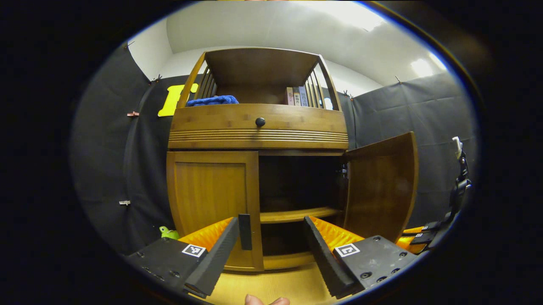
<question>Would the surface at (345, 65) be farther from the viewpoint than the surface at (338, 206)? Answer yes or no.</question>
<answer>Yes.</answer>
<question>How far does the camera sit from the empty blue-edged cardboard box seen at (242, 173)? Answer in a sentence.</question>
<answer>There isn't an empty blue-edged cardboard box in this view.</answer>
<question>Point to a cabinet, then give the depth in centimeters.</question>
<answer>(259, 127), 37.5 cm</answer>
